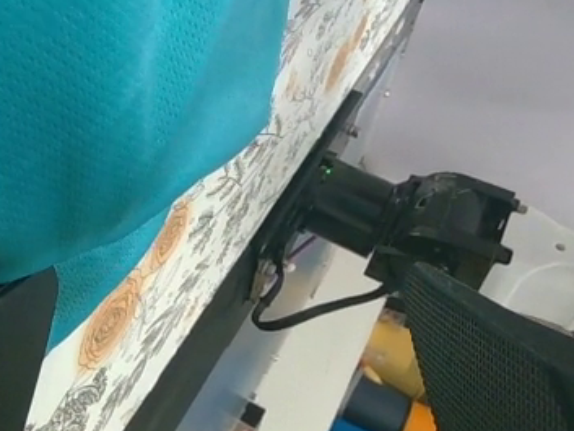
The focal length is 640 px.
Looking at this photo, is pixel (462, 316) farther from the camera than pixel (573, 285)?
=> nope
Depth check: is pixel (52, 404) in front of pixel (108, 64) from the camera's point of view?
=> nope
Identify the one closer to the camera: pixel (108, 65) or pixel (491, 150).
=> pixel (108, 65)
